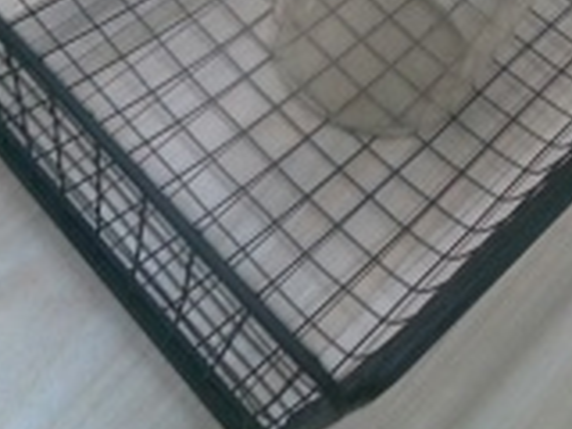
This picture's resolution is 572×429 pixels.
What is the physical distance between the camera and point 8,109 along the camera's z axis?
0.205 m

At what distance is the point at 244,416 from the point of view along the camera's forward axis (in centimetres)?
18.4

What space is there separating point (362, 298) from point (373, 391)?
95 mm

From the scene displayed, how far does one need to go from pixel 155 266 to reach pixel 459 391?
0.276 feet

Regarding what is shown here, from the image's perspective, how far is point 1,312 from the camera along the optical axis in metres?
0.191

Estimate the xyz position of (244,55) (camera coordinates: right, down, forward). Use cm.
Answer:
(-1.3, -4.8, 23.1)

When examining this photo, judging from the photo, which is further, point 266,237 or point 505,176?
point 505,176

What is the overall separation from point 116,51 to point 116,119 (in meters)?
0.023

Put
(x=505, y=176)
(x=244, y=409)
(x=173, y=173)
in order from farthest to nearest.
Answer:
(x=505, y=176) > (x=173, y=173) > (x=244, y=409)

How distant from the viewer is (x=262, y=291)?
7.83 inches

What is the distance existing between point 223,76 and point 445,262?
0.270ft

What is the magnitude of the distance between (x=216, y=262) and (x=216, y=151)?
10.3 centimetres

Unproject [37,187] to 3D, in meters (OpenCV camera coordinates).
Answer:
(-0.065, -0.007, 0.200)

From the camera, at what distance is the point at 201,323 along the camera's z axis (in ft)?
0.646

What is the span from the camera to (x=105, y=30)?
225mm

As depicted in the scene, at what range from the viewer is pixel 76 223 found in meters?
0.196

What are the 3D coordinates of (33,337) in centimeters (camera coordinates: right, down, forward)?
(-6.2, 3.0, 19.0)

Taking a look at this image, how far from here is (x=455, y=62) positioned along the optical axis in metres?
0.193

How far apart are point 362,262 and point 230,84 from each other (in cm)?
6.4

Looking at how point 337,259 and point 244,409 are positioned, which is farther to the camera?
point 337,259

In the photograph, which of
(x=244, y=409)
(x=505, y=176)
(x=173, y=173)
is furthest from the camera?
(x=505, y=176)

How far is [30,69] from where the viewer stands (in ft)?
0.408
